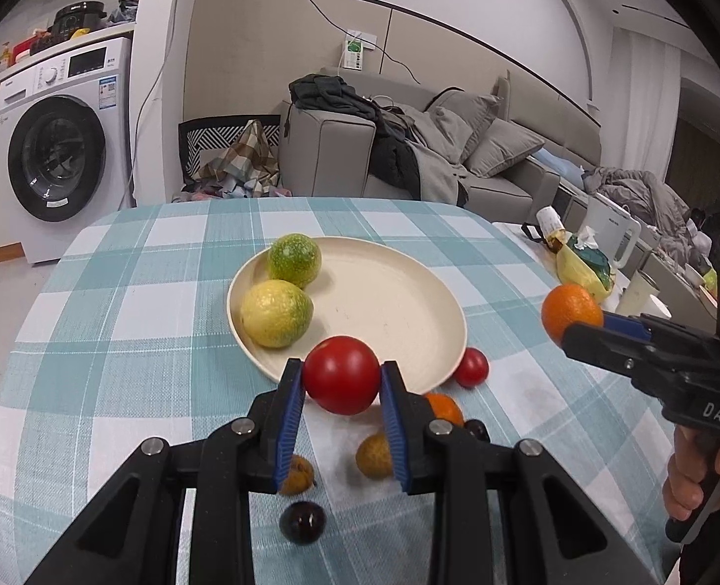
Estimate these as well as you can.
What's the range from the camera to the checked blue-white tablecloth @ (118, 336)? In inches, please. 7.2 inches
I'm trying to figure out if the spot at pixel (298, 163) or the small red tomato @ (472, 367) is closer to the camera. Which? the small red tomato @ (472, 367)
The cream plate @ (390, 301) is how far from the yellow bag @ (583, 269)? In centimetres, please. 52.3 centimetres
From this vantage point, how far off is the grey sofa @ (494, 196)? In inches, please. 46.5 inches
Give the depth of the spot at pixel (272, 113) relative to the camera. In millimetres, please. 1215 millimetres
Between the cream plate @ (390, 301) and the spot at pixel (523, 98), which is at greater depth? the spot at pixel (523, 98)
